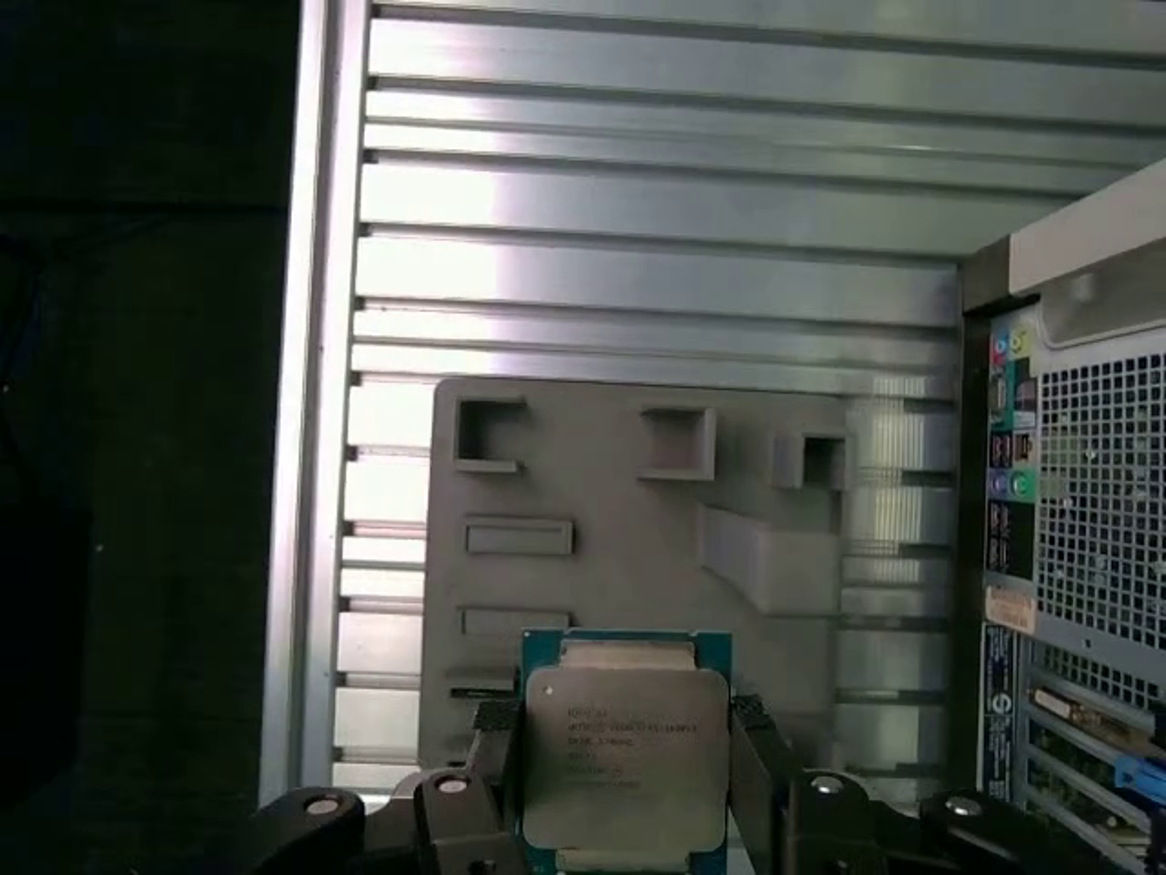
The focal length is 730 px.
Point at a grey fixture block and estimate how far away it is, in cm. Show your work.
Location: (784, 569)
Opposite edges: (756, 609), (775, 527)
Size in pixels = √((775 − 756)² + (609 − 527)²) = 84 px
Physical size ≈ 2.9 cm
Distance = focal length × physical size / size in pixels = 730 × 2.9 / 84 = 25.2 cm
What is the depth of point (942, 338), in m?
0.395
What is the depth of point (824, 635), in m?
0.384
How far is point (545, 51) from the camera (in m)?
0.389
